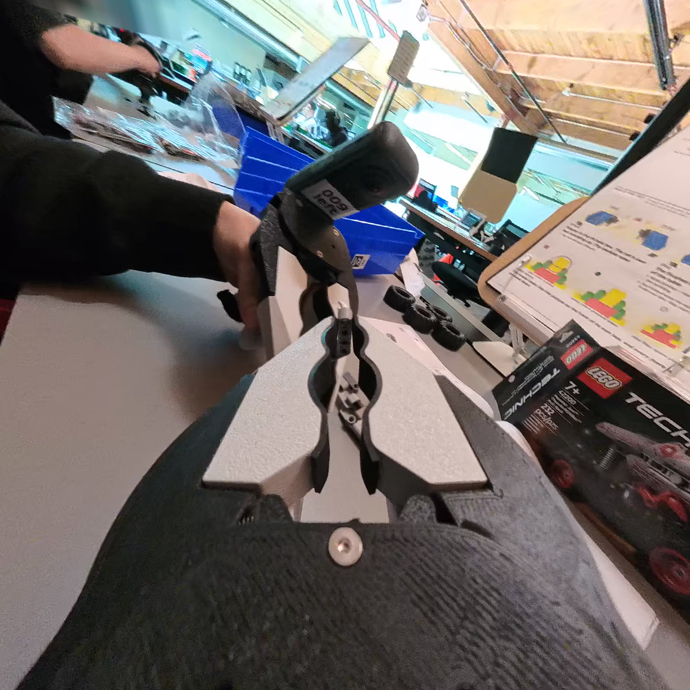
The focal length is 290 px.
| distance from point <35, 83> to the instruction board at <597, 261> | 122.8 centimeters. |
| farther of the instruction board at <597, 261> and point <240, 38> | Point <240, 38>. |
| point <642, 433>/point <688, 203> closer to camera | Point <642, 433>. |
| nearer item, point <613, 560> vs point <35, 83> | Point <613, 560>. |
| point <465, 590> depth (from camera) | 4.5 centimeters. |
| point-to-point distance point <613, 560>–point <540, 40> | 724.6 centimeters. |
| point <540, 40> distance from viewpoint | 460.8 centimeters. |
